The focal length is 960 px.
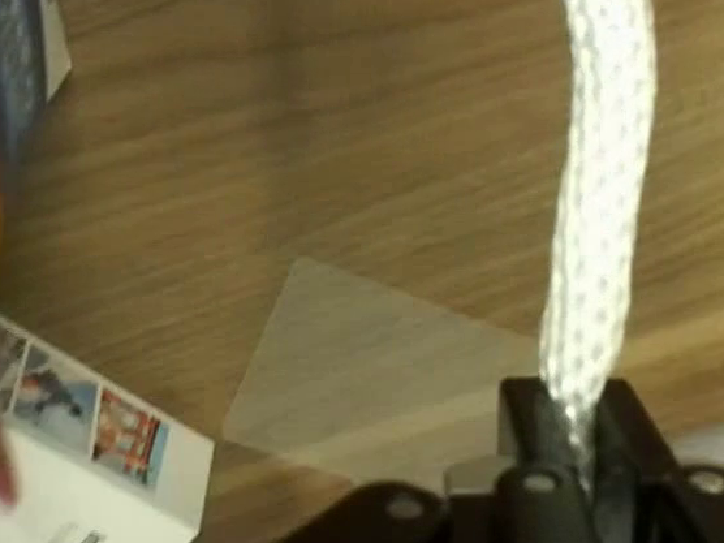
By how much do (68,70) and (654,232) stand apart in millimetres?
227

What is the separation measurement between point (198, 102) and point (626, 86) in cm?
22.3

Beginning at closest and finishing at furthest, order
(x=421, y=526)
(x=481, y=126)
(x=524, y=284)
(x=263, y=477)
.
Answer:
(x=421, y=526) < (x=481, y=126) < (x=524, y=284) < (x=263, y=477)

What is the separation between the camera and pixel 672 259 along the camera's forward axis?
0.381 m

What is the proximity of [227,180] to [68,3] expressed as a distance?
80mm

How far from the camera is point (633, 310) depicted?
0.391 m

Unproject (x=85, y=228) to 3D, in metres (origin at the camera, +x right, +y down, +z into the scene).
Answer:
(-0.105, -0.016, 0.368)

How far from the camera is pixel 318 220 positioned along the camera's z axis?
0.370 metres

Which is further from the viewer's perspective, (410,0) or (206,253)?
(206,253)

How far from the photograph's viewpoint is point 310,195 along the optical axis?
364 mm

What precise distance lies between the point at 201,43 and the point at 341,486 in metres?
0.204

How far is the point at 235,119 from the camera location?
0.350 m

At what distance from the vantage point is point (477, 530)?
0.408 feet

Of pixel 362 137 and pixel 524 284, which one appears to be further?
pixel 524 284

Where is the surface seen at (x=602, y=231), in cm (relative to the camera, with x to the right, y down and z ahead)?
(3.9, -0.7, 15.5)

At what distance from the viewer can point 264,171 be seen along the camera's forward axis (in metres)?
0.359

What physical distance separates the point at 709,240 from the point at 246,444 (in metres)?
0.212

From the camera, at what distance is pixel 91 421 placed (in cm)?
37.3

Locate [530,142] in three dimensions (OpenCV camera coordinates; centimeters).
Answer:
(6.3, -4.8, 35.6)

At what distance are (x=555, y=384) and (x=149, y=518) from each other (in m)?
0.242

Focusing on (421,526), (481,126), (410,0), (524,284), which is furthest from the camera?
(524,284)

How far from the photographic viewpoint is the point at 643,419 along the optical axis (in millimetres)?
149
